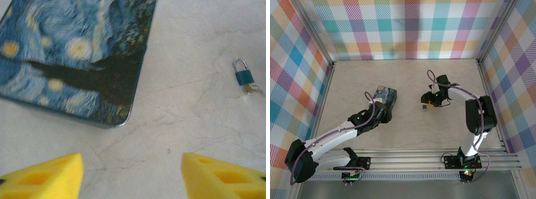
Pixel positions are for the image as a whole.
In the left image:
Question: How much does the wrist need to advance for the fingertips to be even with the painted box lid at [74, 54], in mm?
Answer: About 82 millimetres

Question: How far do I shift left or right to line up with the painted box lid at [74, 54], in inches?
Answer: Left 2.0 inches

